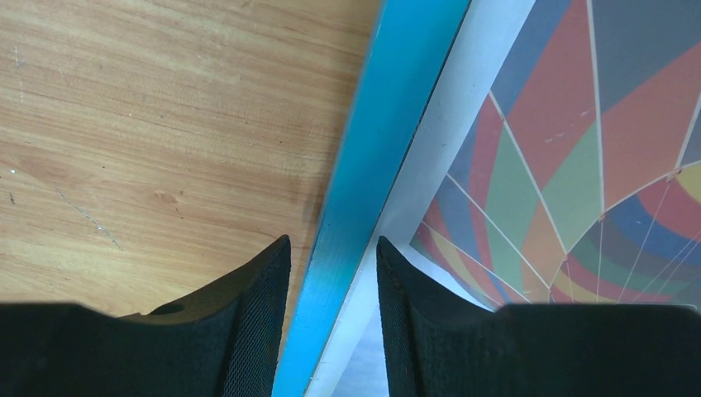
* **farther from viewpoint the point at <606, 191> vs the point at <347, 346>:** the point at <347, 346>
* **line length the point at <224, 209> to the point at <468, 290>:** 0.12 metres
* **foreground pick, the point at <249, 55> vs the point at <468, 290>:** the point at <249, 55>
